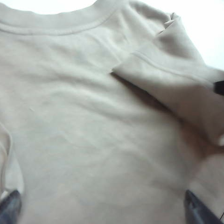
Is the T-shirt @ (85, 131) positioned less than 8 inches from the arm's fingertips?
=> yes
